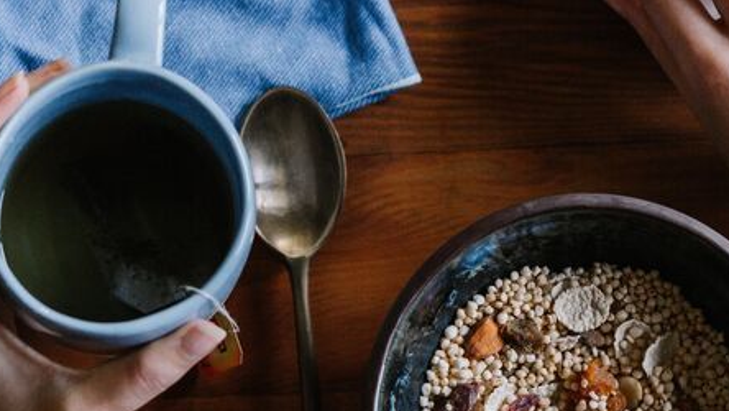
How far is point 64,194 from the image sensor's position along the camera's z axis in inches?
25.3

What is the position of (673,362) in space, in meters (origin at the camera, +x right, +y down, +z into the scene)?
(0.17, 0.09, 0.69)

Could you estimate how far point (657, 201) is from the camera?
731mm

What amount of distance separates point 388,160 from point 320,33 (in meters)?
0.08

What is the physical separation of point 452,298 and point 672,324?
0.41 ft

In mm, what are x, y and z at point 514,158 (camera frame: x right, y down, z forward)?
(88, -27, 732)

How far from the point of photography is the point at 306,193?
2.36 feet

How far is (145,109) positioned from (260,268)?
14cm

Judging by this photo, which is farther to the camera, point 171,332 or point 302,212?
point 302,212

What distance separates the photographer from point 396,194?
733mm

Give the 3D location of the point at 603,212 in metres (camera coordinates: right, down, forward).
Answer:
(0.12, 0.00, 0.62)

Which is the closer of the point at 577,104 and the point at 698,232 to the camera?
the point at 698,232

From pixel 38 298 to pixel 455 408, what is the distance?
219 millimetres

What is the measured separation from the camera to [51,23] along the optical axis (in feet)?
2.36

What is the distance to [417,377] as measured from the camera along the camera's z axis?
2.24 ft

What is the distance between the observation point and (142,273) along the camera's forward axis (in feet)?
2.12

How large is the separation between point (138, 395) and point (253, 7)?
238 millimetres

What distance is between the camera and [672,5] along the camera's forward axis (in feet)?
2.21

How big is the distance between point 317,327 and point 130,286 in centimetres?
13

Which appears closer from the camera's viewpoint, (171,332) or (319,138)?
(171,332)

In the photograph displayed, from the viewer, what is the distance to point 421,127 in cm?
74
